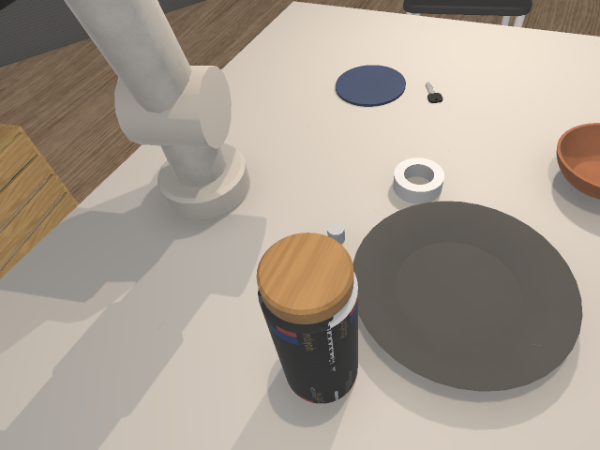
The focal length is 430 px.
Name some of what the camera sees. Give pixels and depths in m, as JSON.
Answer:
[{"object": "coaster", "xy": [370, 85], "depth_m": 0.605}, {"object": "cap", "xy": [337, 232], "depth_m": 0.425}, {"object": "plate", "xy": [467, 296], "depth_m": 0.381}, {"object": "jar", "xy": [311, 313], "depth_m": 0.226}]

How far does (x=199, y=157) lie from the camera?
43.6 centimetres

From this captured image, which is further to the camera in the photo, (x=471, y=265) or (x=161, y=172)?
(x=161, y=172)

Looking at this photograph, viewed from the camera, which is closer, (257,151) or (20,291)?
(20,291)

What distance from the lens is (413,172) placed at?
482 mm

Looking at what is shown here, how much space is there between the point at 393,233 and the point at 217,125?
204 millimetres

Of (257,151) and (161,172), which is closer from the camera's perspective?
(161,172)

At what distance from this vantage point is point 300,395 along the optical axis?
0.332 metres

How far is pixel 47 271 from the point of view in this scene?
455 mm

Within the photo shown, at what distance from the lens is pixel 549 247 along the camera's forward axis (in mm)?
387

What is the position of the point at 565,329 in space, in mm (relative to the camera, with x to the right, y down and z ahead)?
(212, 83, 340)

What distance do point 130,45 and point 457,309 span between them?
0.342 metres

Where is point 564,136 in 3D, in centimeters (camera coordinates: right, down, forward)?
(28.1, -9.4, 45.2)

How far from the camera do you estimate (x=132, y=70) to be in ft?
1.114

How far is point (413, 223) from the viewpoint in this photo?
0.428m

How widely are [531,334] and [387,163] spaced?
242 millimetres

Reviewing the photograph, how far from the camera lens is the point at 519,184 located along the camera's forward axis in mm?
464

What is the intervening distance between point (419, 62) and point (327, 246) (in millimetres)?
492
